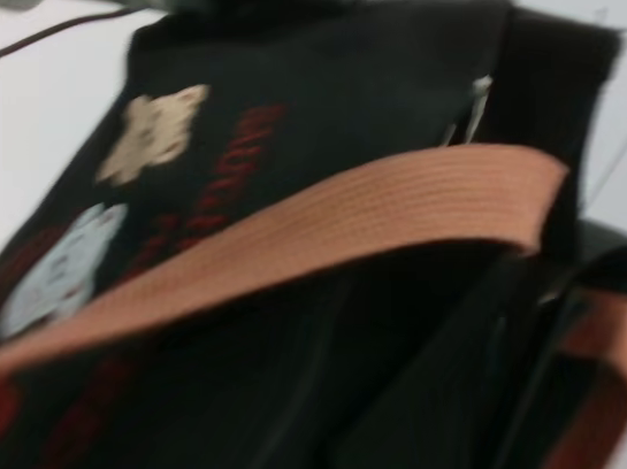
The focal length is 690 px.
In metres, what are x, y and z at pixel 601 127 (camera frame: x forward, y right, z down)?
(0.621, 0.259, -0.097)

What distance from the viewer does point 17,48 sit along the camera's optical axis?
0.661 metres

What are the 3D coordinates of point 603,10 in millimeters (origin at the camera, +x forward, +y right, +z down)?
(662, 278, -215)

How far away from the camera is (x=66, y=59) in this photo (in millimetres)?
698

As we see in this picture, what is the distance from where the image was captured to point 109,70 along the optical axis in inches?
28.33

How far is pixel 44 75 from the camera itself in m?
0.694

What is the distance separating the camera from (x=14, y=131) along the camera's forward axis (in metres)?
0.701

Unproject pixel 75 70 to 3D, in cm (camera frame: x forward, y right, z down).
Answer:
(70.6, -23.6, -16.3)

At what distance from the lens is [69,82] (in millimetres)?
707

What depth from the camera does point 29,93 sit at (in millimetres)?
694

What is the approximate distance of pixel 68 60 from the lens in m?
0.699

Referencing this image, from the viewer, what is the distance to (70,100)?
0.714 m
